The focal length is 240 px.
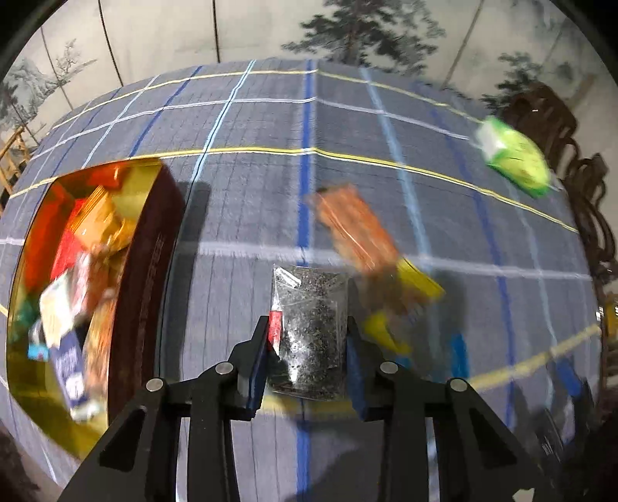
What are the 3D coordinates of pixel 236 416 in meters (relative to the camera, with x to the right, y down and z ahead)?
(-0.023, 0.050, 0.064)

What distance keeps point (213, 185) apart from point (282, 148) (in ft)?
0.26

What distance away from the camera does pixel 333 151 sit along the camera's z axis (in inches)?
8.73

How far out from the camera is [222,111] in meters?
0.24

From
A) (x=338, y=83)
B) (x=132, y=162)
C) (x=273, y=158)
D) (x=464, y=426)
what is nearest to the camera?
(x=464, y=426)

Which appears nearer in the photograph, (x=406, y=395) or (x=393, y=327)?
(x=406, y=395)

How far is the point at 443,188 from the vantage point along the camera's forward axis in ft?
0.73

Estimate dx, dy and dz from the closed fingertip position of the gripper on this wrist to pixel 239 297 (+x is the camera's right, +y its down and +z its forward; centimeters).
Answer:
(-4.7, -1.0, 2.9)

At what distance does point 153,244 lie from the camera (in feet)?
0.46

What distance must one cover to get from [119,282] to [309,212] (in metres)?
0.15

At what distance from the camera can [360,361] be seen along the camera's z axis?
8.2cm

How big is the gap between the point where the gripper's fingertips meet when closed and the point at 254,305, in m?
0.05

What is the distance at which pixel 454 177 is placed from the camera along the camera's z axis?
23.3cm

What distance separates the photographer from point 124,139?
8.52 inches

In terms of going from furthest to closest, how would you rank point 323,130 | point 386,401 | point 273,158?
1. point 323,130
2. point 273,158
3. point 386,401

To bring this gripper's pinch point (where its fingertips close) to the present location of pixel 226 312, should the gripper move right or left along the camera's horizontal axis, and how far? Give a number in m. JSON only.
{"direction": "left", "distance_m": 0.056}

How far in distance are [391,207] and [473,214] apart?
11.0 cm

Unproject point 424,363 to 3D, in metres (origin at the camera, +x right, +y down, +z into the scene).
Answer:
(0.088, 0.076, 0.152)

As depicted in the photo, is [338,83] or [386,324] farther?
[338,83]

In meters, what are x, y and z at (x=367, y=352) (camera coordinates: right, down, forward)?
(0.024, 0.036, 0.087)

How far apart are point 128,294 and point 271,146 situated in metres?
0.19

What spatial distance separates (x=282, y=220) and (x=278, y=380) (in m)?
0.12

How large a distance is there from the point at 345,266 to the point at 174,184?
14.8 centimetres

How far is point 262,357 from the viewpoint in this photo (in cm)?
8.7

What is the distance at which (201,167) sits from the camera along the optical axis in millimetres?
201

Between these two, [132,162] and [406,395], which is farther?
[132,162]

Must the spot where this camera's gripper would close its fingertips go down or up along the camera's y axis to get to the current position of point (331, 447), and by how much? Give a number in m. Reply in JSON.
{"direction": "down", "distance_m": 0.090}
